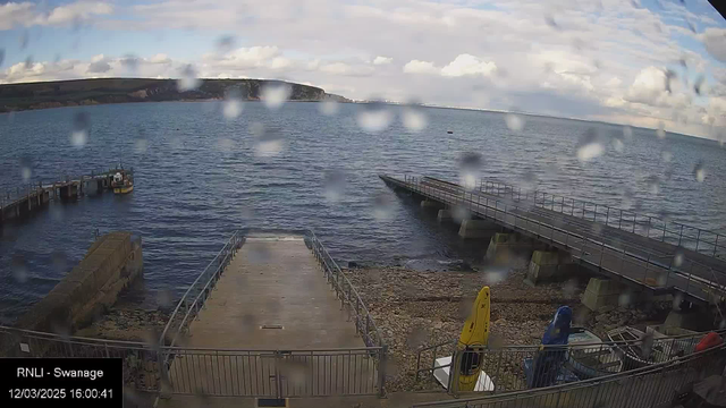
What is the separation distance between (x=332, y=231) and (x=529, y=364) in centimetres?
2602

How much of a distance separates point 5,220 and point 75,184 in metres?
9.26

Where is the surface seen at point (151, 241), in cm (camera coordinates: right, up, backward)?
(-1344, -241, -3206)

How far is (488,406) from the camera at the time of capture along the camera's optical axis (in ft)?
24.3

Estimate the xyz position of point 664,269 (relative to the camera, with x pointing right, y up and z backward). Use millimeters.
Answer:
(11145, -2414, -18672)

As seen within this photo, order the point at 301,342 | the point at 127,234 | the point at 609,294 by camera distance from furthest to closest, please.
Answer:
the point at 127,234 > the point at 609,294 > the point at 301,342

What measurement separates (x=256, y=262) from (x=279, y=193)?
33.1 meters

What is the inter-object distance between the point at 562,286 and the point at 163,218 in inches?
1139

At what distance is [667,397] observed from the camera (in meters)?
7.81

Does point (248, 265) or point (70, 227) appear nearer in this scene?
point (248, 265)

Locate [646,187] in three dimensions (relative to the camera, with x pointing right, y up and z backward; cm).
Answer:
(3572, 208, -6369)

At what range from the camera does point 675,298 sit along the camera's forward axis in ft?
55.4

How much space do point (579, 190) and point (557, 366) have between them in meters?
52.8

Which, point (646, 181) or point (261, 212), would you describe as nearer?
point (261, 212)

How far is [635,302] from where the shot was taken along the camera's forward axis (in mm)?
19109

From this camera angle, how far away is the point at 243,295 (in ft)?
46.0

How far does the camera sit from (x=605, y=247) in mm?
21891

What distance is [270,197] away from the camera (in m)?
47.8

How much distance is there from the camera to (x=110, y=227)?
3516cm

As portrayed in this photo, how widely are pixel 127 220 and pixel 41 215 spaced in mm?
6317

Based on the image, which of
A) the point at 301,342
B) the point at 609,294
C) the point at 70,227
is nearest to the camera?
the point at 301,342

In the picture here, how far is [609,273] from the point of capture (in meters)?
19.3
